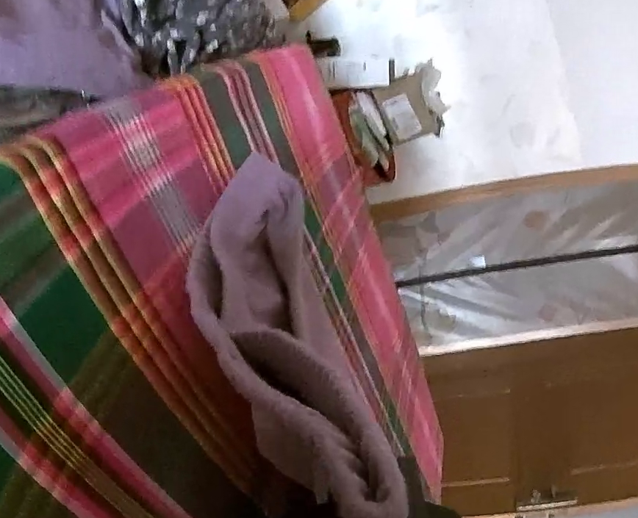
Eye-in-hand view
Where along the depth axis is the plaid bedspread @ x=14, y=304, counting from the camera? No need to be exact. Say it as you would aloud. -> one hundred forty-eight millimetres
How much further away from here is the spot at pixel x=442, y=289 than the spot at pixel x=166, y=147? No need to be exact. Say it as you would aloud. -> one thousand six hundred ninety-nine millimetres
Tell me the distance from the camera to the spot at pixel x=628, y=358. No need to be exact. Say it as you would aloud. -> one thousand four hundred eighty-five millimetres
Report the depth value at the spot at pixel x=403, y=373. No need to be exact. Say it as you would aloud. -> six hundred thirty-eight millimetres
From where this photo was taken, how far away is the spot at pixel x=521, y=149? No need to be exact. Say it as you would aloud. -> one thousand three hundred thirty-six millimetres
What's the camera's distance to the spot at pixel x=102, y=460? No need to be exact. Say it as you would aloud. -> one hundred sixty-five millimetres
